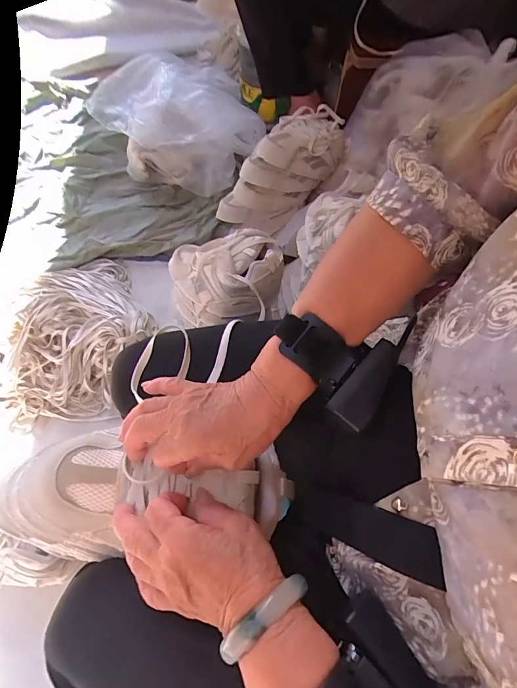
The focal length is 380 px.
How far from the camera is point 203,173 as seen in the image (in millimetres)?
1001

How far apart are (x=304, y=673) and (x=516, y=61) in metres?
1.017

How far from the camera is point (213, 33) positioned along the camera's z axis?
1.239 metres

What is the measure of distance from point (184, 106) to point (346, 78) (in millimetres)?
416

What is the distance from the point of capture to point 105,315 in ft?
2.663

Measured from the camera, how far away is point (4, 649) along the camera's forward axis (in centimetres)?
63.9

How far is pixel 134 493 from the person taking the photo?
31.7 centimetres

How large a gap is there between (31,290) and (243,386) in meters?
0.772

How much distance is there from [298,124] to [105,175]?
1.878ft

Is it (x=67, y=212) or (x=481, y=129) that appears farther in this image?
(x=67, y=212)

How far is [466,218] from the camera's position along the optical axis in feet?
0.763

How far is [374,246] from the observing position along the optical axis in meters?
0.264

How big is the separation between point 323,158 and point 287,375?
2.278 feet

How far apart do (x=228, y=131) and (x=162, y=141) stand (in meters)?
0.178

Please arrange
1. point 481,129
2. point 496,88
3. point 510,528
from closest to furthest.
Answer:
1. point 510,528
2. point 481,129
3. point 496,88

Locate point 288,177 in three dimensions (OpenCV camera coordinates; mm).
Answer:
(62, -345, 798)

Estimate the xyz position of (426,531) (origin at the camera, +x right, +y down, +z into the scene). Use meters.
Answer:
(0.102, 0.114, 0.233)

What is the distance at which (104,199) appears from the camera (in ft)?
3.476

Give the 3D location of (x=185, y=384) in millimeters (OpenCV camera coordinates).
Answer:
(-62, 35, 328)

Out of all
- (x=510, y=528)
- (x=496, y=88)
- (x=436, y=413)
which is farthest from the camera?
(x=496, y=88)

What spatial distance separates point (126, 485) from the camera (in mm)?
320

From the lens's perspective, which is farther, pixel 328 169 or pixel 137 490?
pixel 328 169

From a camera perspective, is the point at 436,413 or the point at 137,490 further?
the point at 137,490
